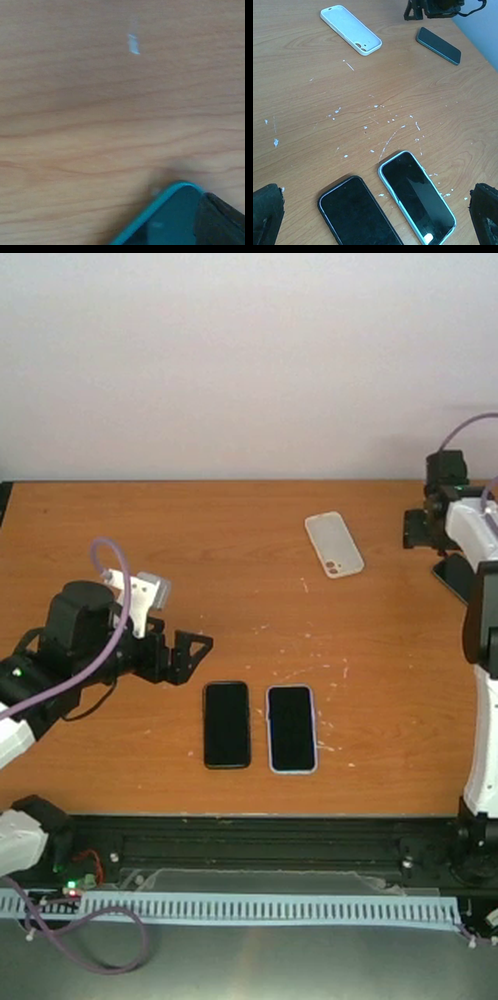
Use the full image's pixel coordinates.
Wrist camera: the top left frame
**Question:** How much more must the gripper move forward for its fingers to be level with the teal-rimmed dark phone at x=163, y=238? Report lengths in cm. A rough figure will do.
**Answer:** It's 2 cm.

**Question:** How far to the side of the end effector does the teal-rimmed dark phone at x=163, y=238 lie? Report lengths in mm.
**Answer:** Something like 36 mm to the right.

